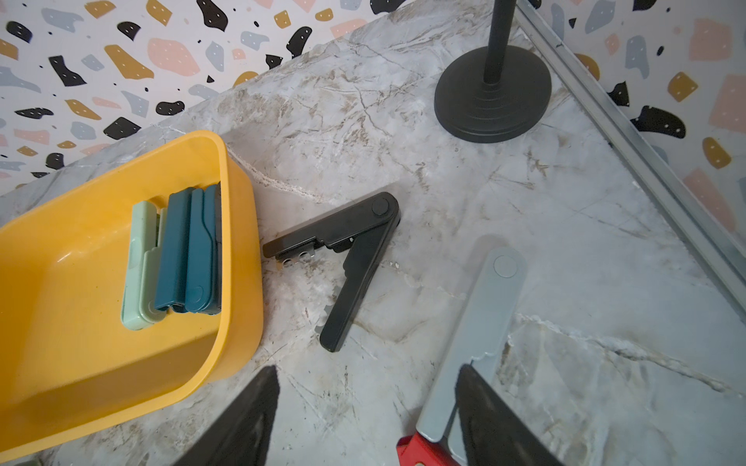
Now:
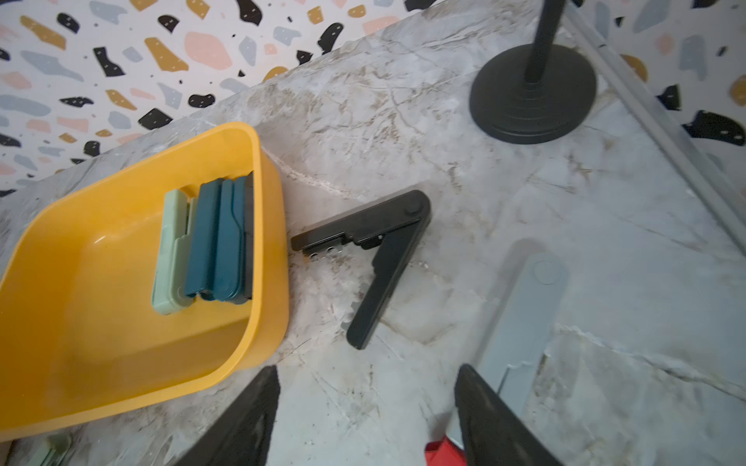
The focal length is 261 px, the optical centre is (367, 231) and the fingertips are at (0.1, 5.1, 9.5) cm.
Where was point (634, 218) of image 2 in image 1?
[586, 210]
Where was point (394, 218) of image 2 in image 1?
[364, 220]
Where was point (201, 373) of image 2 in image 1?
[173, 386]
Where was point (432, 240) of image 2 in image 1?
[402, 240]
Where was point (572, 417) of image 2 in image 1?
[533, 402]
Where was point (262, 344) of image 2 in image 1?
[234, 353]
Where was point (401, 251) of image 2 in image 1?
[371, 253]
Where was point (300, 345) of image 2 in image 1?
[275, 351]
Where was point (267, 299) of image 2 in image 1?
[237, 307]
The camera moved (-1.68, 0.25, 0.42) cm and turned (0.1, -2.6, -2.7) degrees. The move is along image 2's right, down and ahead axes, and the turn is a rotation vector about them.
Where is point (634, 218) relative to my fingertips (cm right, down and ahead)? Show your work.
In image 1: (586, 210)
Lens distortion: small
With the camera's turn undone = (586, 210) rotated by (-0.1, 2.6, 2.7) degrees = (608, 221)
Parallax in x = 608 - 634 = -26 px
Pixels from centre = 608 - 367 = 241 px
Depth = (focal length * move right - pixels from centre * move ahead) / parallax = (261 * (-1.68) - 241 * 0.42) / (-26) = (-438.48 - 101.22) / (-26) = -539.7 / (-26) = 20.8 cm
Right of the camera ≈ 21.4 cm
Down from the camera ≈ -0.9 cm
From the fingertips = (right, down, depth) - fingertips = (21.4, -0.9, 20.8) - (0.1, 5.1, 9.5) = (21.3, -6.0, 11.3) cm
If I closed now, would that point be between the fingertips? no
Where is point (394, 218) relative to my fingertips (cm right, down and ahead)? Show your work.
In image 1: (364, 220)
Lens distortion: small
With the camera's turn undone = (364, 220) rotated by (-0.1, 2.6, 2.7) degrees = (376, 221)
Parallax in x = 376 - 394 = -18 px
Pixels from centre = 376 - 367 = 9 px
Depth = (focal length * move right - pixels from centre * move ahead) / parallax = (261 * (-1.68) - 9 * 0.42) / (-18) = (-438.48 - 3.78) / (-18) = -442.26 / (-18) = 24.6 cm
Right of the camera = (x - centre x) * depth / focal length = (394 - 367) * 24.6 / 261 = 2.5 cm
Down from the camera = (y - centre y) * depth / focal length = (218 - 231) * 24.6 / 261 = -1.2 cm
From the fingertips = (right, down, depth) - fingertips = (2.5, -1.2, 24.6) - (0.1, 5.1, 9.5) = (2.4, -6.3, 15.1) cm
If I closed now, would that point be between the fingertips? no
